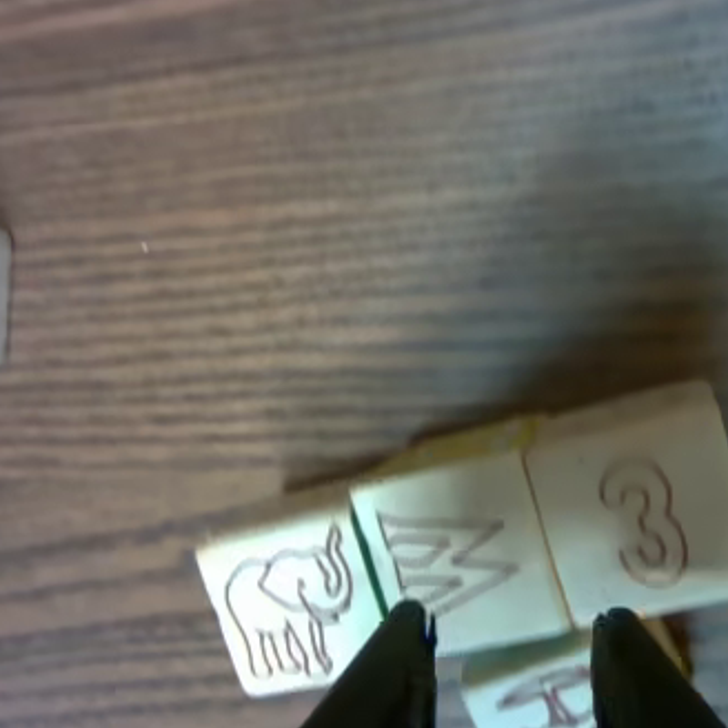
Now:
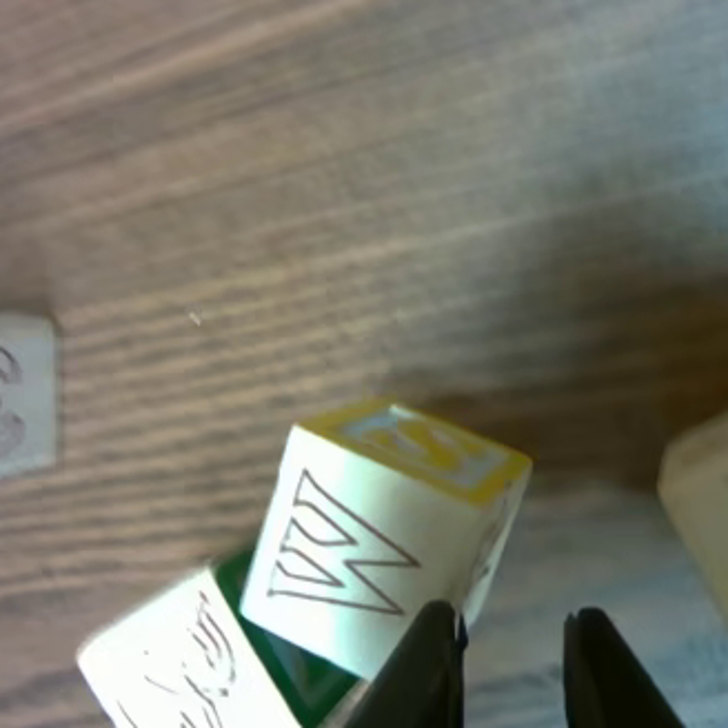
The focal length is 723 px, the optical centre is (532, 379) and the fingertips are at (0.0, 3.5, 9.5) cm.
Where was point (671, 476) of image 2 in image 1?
[540, 444]
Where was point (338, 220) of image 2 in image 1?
[282, 176]
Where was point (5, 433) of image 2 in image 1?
out of view
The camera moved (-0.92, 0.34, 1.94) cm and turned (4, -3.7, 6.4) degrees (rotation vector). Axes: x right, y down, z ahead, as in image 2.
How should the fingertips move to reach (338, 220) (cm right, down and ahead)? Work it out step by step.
Match in image 1: (282, 176)
Lens distortion: small
Corrected for the turn = (282, 176) rotated by (-4, 3.7, -6.4) degrees = (319, 258)
Disparity in y = 258 − 220 = 38 px
Pixels from centre = 258 − 379 = -121 px
Depth = (focal length × move down − pixels from centre × move ahead) ÷ disparity = (723 × 0.34 − (-121) × 1.94) ÷ 38 = (245.82 − (-234.74)) ÷ 38 = 480.56 ÷ 38 = 12.6 cm
Right of the camera = (x − centre x) × depth ÷ focal length = (338 − 532) × 12.6 ÷ 723 = -3.4 cm
Down from the camera = (y − centre y) × depth ÷ focal length = (220 − 379) × 12.6 ÷ 723 = -2.8 cm
Offset = (right, down, depth) − fingertips = (-3.4, -2.8, 12.6) − (0.0, 3.5, 9.5) = (-3.4, -6.3, 3.1) cm
Is that point where the fingertips would close? no
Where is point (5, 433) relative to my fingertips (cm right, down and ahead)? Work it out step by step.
Match in image 1: out of view, so can't triangulate
Depth ≈ 13.7 cm
Right of the camera = (x − centre x) × depth ÷ focal length = (5 − 532) × 13.7 ÷ 723 = -10.0 cm
Down from the camera = (y − centre y) × depth ÷ focal length = (433 − 379) × 13.7 ÷ 723 = 1.0 cm
Offset = (right, down, depth) − fingertips = (-10.0, 1.0, 13.7) − (0.0, 3.5, 9.5) = (-10.0, -2.5, 4.2) cm
Is that point where the fingertips would close? no
